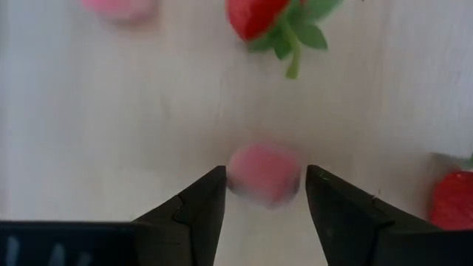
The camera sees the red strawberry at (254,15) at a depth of 9 centimetres.
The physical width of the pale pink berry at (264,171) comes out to 3 centimetres.
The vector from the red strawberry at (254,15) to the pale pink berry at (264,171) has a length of 6 centimetres.
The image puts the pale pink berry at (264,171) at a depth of 11 centimetres.
